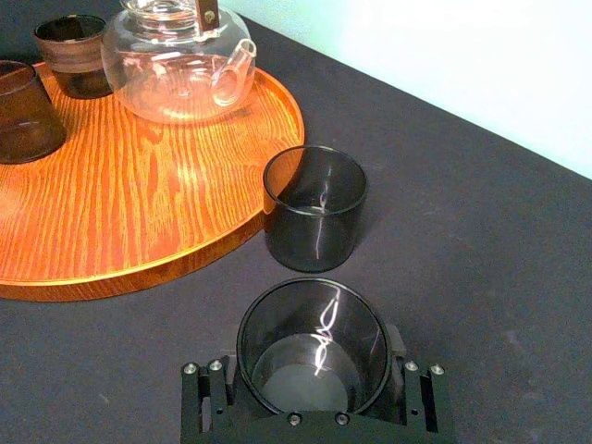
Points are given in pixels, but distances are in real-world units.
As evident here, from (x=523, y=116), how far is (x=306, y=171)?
23.5cm

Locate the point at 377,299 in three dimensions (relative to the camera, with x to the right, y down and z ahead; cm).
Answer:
(5.1, 4.6, 23.3)

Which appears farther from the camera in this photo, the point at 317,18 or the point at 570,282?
the point at 317,18

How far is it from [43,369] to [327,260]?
0.173 m

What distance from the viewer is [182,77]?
0.309 metres

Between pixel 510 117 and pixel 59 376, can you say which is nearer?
pixel 59 376

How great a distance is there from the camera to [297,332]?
195 mm

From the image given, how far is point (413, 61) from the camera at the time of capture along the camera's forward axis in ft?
1.299

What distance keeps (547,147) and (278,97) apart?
0.880ft

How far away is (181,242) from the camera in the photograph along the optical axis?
25.3 centimetres

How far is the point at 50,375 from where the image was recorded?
195mm

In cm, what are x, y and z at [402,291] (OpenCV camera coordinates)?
(6.8, 4.2, 23.7)

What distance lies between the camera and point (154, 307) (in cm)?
22.4

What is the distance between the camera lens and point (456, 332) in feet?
0.718

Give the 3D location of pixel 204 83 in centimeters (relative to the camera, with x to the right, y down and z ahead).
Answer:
(-8.1, -12.4, 31.4)

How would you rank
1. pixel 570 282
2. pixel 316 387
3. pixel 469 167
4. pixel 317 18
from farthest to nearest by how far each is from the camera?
pixel 317 18 > pixel 469 167 > pixel 570 282 > pixel 316 387

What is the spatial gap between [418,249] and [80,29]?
0.406 meters

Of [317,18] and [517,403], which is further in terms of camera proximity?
[317,18]

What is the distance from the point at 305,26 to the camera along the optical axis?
0.482 m

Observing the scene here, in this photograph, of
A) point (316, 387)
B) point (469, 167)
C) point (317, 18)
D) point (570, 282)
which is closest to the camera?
point (316, 387)

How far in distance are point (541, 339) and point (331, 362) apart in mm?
133

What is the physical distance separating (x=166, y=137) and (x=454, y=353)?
29.2cm

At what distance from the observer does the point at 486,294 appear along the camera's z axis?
0.238 metres
